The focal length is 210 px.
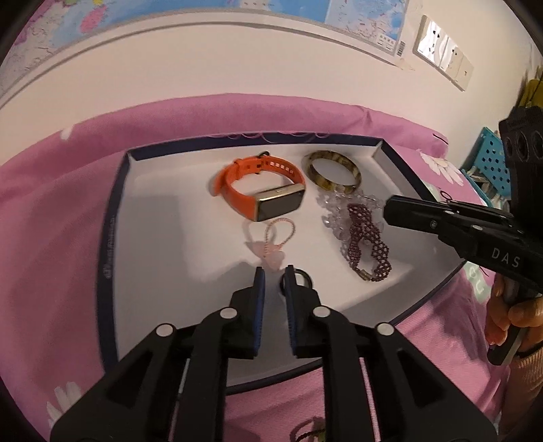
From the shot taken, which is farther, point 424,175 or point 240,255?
point 424,175

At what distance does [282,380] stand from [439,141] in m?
0.573

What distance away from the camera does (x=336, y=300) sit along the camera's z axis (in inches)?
5.13

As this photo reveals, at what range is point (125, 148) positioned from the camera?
0.635 ft

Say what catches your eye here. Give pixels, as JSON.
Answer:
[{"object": "tortoiseshell bangle", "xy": [331, 170]}, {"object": "maroon beaded bracelet", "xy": [365, 245]}, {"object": "clear bead bracelet", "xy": [331, 214]}, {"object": "orange smartwatch", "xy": [261, 190]}, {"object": "black ring", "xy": [300, 277]}, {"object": "blue perforated basket", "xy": [492, 163]}]

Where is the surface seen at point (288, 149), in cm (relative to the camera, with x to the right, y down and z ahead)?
(1.5, -7.1, 20.4)

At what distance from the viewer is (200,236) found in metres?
0.141

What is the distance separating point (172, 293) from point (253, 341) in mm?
73

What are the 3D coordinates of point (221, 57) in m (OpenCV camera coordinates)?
(-0.060, -0.183, 0.179)

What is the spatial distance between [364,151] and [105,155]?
328 mm

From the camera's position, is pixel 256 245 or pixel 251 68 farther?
pixel 251 68

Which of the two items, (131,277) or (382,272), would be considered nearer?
(131,277)

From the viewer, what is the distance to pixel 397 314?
126mm

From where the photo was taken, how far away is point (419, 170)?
0.261 meters

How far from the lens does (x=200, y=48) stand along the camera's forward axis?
163 millimetres

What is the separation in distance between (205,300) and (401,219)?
14.0 cm

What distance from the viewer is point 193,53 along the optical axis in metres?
0.164

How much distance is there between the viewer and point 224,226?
14.9cm
